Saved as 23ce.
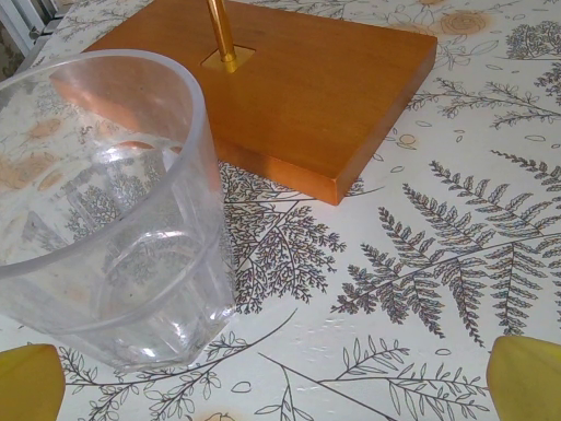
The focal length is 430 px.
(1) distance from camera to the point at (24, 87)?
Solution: Around 13.2 cm.
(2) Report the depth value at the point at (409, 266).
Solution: The point at (409, 266) sits about 17.3 cm away.
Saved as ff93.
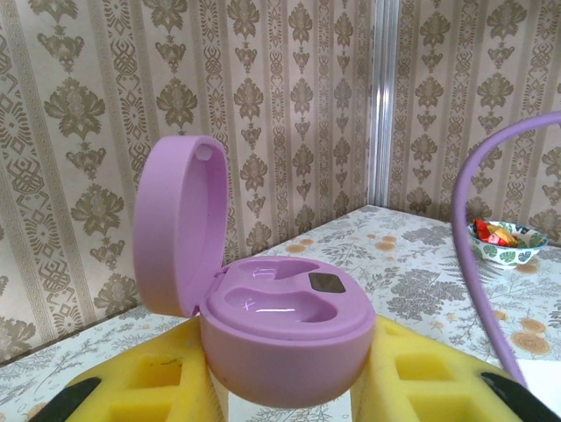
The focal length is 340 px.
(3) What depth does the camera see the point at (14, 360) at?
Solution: It's about 42.2 cm away.
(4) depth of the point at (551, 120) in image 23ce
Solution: It's roughly 21.2 cm from the lens.
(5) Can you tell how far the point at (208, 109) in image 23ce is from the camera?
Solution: Roughly 22.8 cm from the viewpoint.
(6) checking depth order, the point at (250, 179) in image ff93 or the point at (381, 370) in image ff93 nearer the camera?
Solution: I'd say the point at (381, 370) in image ff93.
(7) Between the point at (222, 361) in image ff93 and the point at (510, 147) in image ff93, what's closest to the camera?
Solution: I'd say the point at (222, 361) in image ff93.
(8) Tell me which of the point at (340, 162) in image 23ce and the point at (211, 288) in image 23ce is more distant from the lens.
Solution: Farther: the point at (340, 162) in image 23ce
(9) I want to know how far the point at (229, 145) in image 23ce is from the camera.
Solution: The point at (229, 145) in image 23ce sits about 21.3 cm away.
